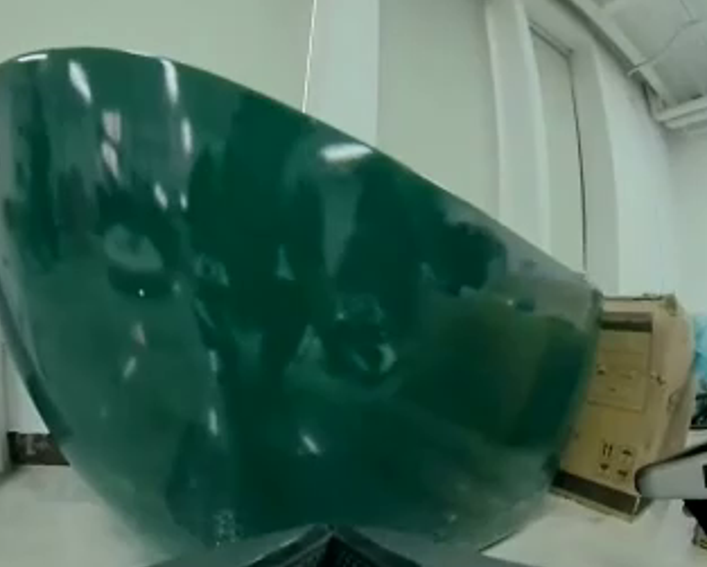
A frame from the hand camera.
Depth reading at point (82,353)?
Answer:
Its depth is about 239mm.
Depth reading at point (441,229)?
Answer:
Its depth is about 356mm.
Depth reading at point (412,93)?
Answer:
Its depth is about 1472mm.
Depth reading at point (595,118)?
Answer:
Its depth is about 2079mm.
